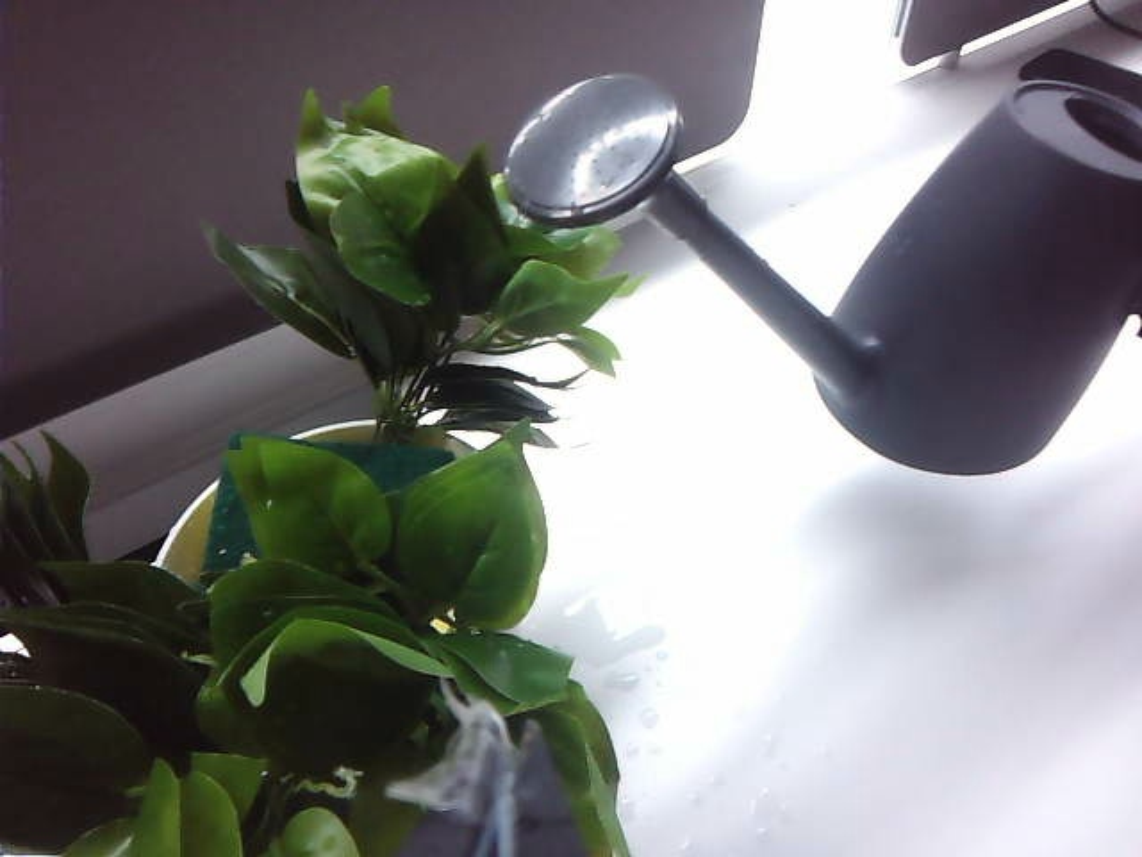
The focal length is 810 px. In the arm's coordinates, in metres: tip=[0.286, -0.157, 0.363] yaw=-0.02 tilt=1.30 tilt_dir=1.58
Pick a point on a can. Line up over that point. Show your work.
Can: at (1000, 304)
Where the gripper would land: below the picture
Offset right in the picture ≈ 0.183 m
Offset up in the picture ≈ 0.265 m
Picture right, in the arm's axes = (cos(yaw), sin(yaw)) = (cos(-0.02), sin(-0.02)) = (1.000, -0.020)
Picture up, in the arm's axes = (-sin(yaw), cos(yaw)) = (0.020, 1.000)
Move = offset right × picture right + offset up × picture up = 0.183 × (1.000, -0.020) + 0.265 × (0.020, 1.000) = (0.188, 0.261) m
New position = tip + move = (0.286, -0.157) + (0.188, 0.261) = (0.474, 0.104) m
Distance to move = √(0.188² + 0.261²) = 0.322 m
Lined up already (within 0.02 m)? 0.322 ≥ 0.02, so no
